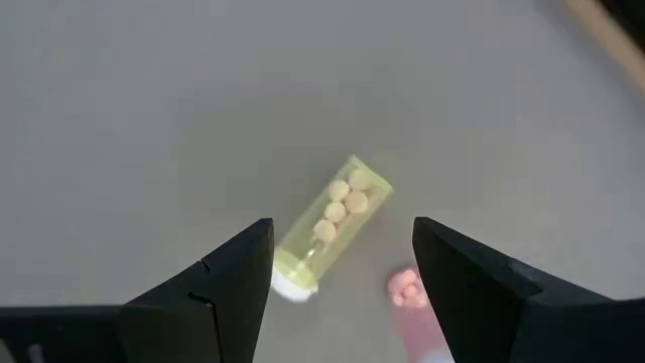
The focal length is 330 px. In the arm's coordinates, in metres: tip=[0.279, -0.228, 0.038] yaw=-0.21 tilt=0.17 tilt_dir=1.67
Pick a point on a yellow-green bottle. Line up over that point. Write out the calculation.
Yellow-green bottle: at (325, 229)
Going straight down, the gripper lands at: (349, 208)
Gap right in the image ≈ -0.010 m
Gap up in the image ≈ -0.010 m
Image right, in the arm's axes = (cos(yaw), sin(yaw)) = (cos(-0.21), sin(-0.21)) = (0.978, -0.208)
Image up, in the arm's axes = (-sin(yaw), cos(yaw)) = (0.208, 0.978)
Move = gap right × image right + gap up × image up = -0.010 × (0.978, -0.208) + (-0.010) × (0.208, 0.978) = (-0.012, -0.008) m
New position = tip + move = (0.279, -0.228) + (-0.012, -0.008) = (0.267, -0.236) m
Length of the move = √((-0.012)² + (-0.008)²) = 0.014 m
Already lined up (within 0.02 m)? 0.014 < 0.02, so yes
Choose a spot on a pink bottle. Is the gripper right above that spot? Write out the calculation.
Pink bottle: at (413, 303)
Going straight down, the gripper lands at: (349, 208)
Gap right in the image ≈ 0.033 m
Gap up in the image ≈ -0.050 m
Image right, in the arm's axes = (cos(yaw), sin(yaw)) = (cos(-0.21), sin(-0.21)) = (0.978, -0.208)
Image up, in the arm's axes = (-sin(yaw), cos(yaw)) = (0.208, 0.978)
Move = gap right × image right + gap up × image up = 0.033 × (0.978, -0.208) + (-0.050) × (0.208, 0.978) = (0.022, -0.056) m
New position = tip + move = (0.279, -0.228) + (0.022, -0.056) = (0.301, -0.284) m
Length of the move = √(0.022² + (-0.056)²) = 0.060 m
Lined up (within 0.02 m)? 0.060 ≥ 0.02, so no
